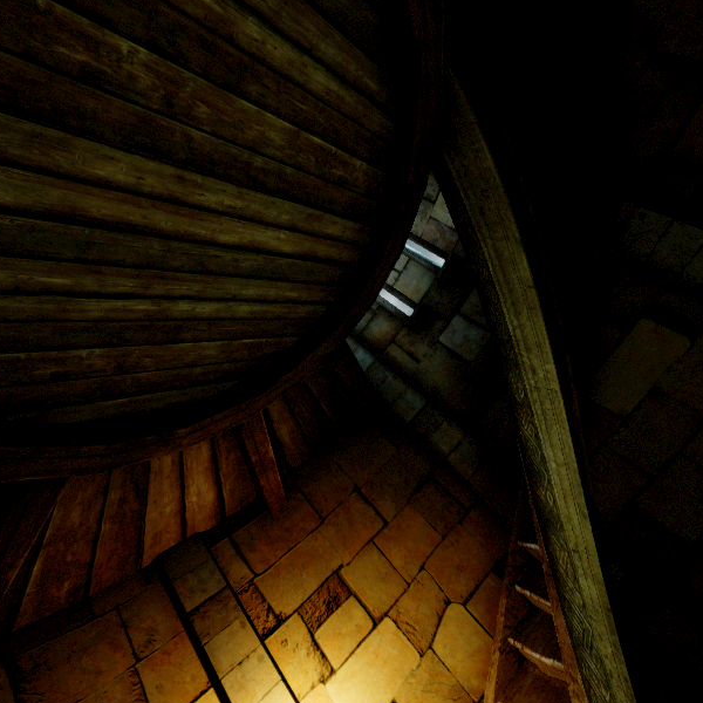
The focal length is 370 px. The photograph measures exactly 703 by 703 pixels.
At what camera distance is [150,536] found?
4120 mm

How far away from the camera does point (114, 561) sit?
3.95m

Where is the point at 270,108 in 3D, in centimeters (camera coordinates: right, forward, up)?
(-44, 206, 133)

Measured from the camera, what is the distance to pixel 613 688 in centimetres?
200

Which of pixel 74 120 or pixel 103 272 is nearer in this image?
pixel 74 120

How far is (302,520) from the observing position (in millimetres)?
5144

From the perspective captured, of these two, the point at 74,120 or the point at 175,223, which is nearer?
the point at 74,120

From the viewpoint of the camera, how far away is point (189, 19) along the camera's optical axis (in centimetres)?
162

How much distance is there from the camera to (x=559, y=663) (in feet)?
8.13

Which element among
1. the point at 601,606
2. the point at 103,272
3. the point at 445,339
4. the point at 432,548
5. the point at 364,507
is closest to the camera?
the point at 103,272

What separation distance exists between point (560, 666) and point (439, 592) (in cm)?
227

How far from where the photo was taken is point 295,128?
223 centimetres

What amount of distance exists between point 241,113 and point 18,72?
90cm

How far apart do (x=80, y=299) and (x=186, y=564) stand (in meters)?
3.73

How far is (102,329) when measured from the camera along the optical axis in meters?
2.16

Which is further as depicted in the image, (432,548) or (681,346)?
(432,548)

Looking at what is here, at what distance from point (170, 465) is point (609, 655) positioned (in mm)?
3661

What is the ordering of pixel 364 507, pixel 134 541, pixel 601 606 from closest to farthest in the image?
1. pixel 601 606
2. pixel 134 541
3. pixel 364 507

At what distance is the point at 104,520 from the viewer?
11.5 ft

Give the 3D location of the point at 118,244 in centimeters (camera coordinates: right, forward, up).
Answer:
(-120, 195, 55)

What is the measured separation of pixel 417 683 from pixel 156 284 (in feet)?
15.6

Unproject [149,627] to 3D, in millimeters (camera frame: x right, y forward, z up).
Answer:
(-2125, 3975, -2908)

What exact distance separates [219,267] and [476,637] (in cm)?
480
